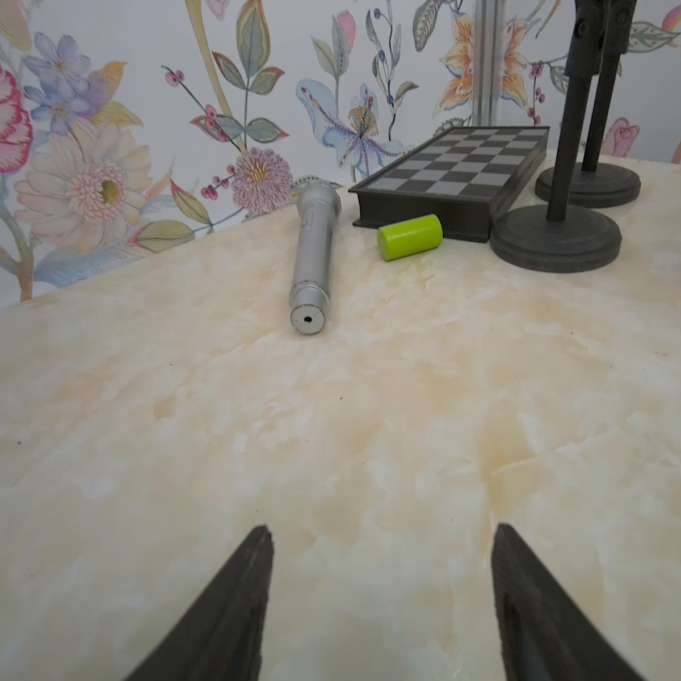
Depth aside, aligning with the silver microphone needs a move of 2.7 inches to the left and 0.9 inches up.
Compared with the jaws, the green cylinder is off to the right.
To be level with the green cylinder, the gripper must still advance 11.7 inches.
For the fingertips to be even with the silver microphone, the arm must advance 14.2 inches.
